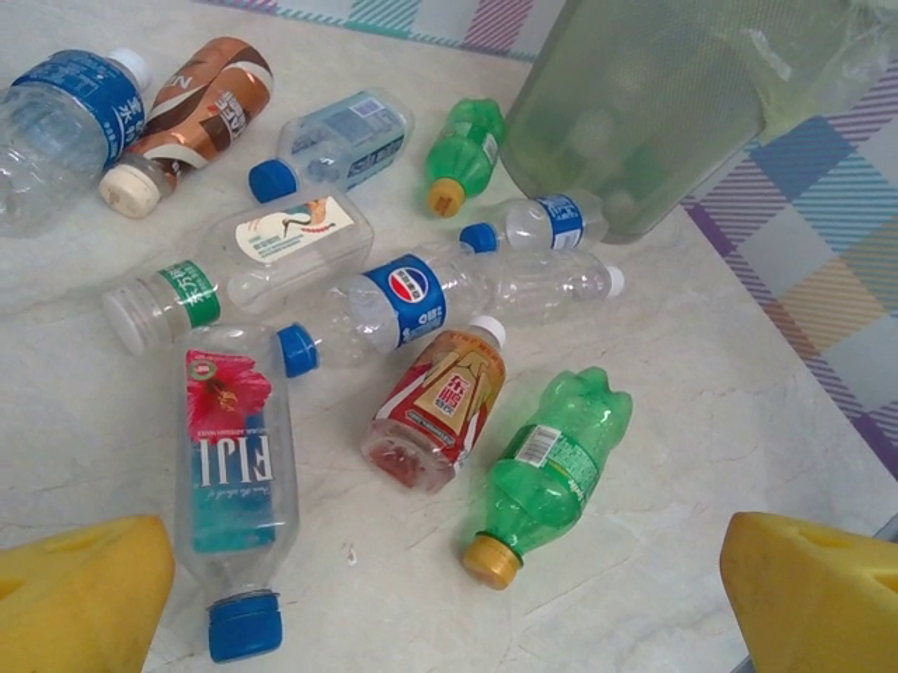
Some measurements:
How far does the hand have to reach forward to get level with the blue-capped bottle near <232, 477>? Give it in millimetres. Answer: around 130 millimetres
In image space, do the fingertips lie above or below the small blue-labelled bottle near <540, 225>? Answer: below
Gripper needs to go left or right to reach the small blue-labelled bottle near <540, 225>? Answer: right
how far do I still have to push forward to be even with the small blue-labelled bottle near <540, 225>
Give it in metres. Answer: around 0.40 metres
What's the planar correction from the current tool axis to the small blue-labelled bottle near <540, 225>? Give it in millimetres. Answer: right by 86 millimetres; down by 48 millimetres
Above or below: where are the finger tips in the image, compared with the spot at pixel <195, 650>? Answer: above
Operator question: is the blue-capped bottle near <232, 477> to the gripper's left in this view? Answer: yes
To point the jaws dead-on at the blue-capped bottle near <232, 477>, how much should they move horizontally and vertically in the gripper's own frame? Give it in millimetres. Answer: left by 96 millimetres; down by 95 millimetres
